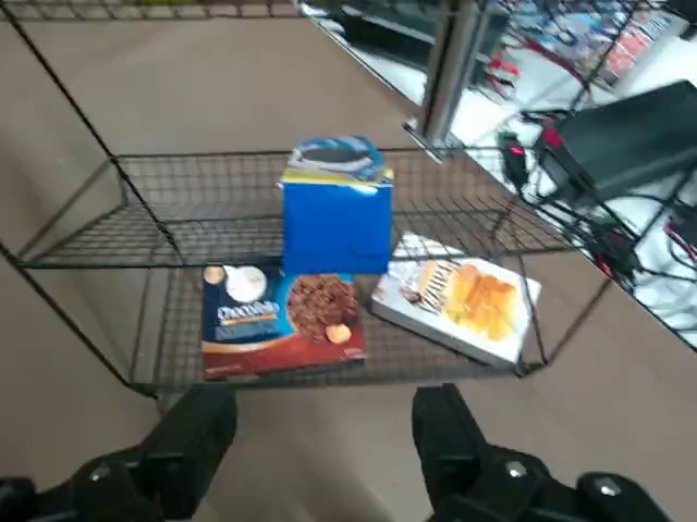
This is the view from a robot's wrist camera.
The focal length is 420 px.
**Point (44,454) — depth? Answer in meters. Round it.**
0.41 meters

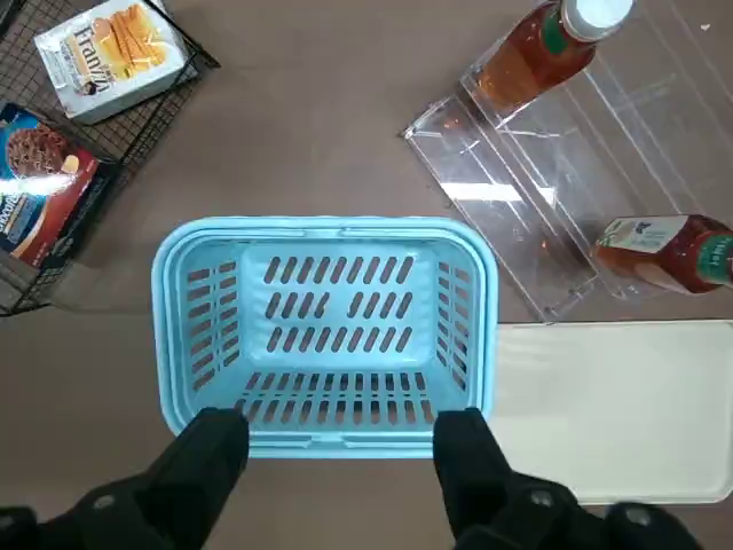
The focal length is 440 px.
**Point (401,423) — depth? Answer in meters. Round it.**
0.46 meters

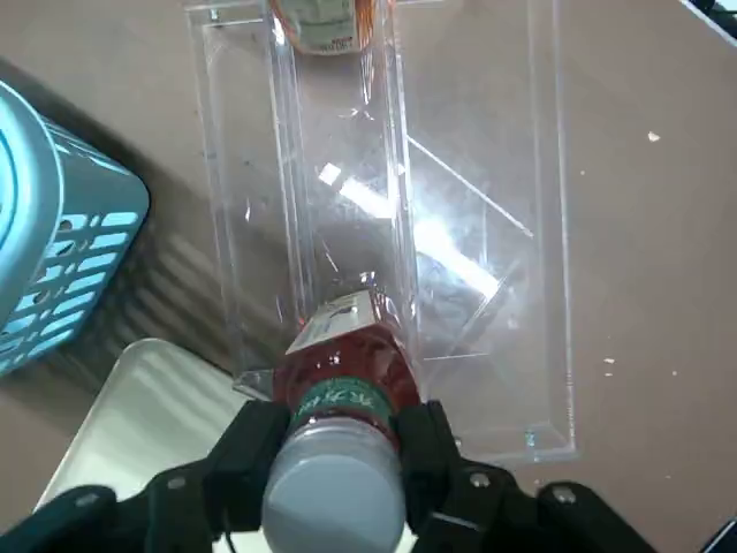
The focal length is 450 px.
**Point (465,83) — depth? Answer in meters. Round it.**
0.37 meters

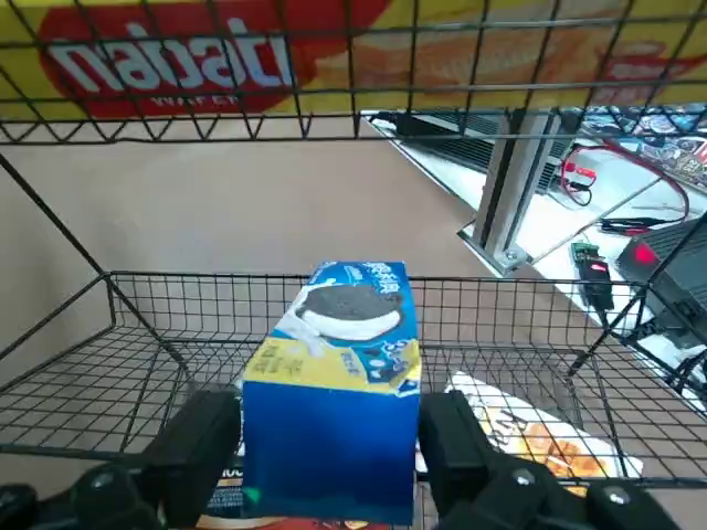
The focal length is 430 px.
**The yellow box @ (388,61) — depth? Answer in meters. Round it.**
0.09 meters

